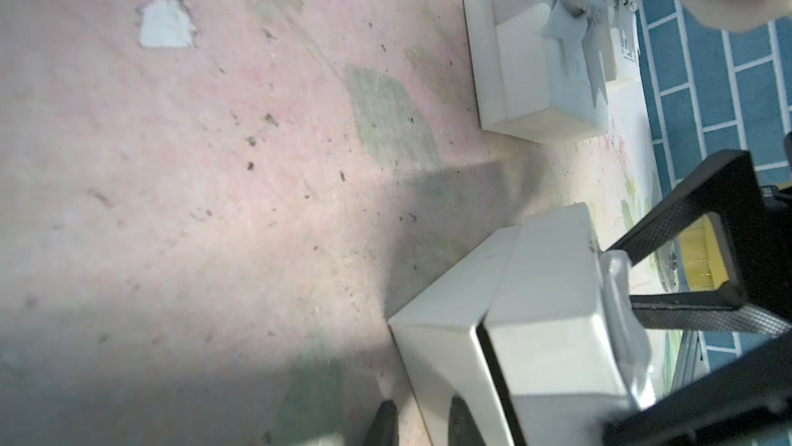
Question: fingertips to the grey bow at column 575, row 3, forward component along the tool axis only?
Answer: 3.9 in.

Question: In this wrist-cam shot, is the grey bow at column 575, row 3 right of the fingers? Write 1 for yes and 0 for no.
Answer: 1

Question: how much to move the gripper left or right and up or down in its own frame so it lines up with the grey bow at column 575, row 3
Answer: 2.5 in right, then 3.8 in up.

